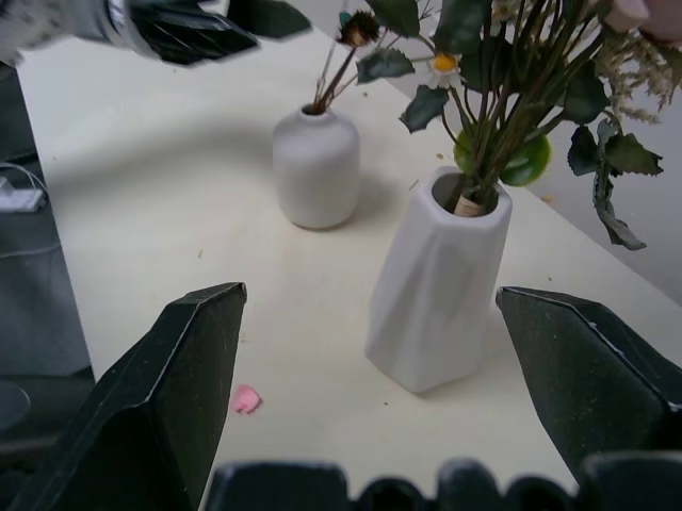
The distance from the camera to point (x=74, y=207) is thirty-eight centimetres.
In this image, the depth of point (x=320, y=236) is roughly thirty-seven centimetres.
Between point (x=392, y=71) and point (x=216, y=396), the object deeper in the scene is point (x=392, y=71).
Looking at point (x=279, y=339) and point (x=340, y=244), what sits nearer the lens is point (x=279, y=339).
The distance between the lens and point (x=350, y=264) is thirty-five centimetres.
